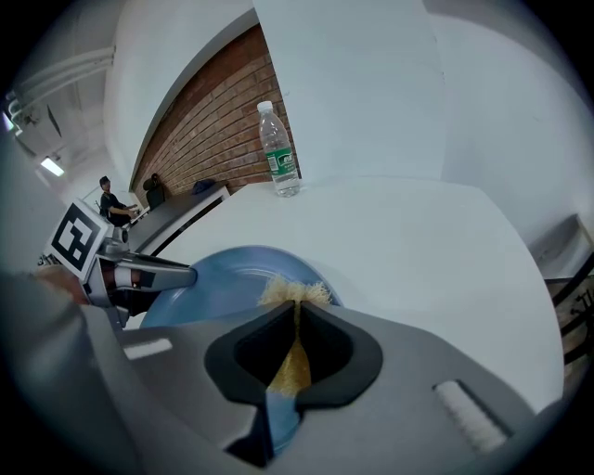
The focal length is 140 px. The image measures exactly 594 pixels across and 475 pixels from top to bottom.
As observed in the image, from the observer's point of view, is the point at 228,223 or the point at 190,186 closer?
the point at 228,223

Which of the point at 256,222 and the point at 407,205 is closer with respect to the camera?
the point at 407,205

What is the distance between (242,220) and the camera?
0.32m

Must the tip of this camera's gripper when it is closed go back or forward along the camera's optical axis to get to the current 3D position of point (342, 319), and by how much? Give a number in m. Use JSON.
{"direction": "back", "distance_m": 0.037}

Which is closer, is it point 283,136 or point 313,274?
point 313,274

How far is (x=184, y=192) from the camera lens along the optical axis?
3.726 ft

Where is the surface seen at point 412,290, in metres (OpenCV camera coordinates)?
(0.121, 0.062, 0.114)

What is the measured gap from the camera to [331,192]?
32.0cm

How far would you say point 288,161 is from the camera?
0.30 m

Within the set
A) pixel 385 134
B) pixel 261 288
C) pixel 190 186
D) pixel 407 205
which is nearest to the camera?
pixel 261 288

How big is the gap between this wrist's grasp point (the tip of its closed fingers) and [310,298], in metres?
0.02

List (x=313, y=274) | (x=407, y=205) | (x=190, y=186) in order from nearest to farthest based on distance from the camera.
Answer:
(x=313, y=274) → (x=407, y=205) → (x=190, y=186)

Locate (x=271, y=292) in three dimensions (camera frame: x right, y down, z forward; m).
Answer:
(-0.023, 0.057, 0.124)

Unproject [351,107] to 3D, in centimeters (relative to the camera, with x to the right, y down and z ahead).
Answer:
(13.4, -30.2, 26.0)

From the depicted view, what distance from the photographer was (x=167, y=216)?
668 mm

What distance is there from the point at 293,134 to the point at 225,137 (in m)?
0.54

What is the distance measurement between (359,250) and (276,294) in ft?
0.40

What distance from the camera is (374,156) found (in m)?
0.32

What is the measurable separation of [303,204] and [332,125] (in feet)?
0.75

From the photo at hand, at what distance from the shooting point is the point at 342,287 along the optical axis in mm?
145

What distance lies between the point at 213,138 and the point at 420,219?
39.99 inches

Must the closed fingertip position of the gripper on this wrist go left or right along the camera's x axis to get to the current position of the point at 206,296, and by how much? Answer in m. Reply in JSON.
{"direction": "left", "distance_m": 0.116}

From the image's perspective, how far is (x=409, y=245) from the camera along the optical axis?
157 mm

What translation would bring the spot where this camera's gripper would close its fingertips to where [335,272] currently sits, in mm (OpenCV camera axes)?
(54, -4, 55)

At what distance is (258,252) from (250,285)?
0.141 feet

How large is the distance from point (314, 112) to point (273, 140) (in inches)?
6.01

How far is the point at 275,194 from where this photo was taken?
1.306ft
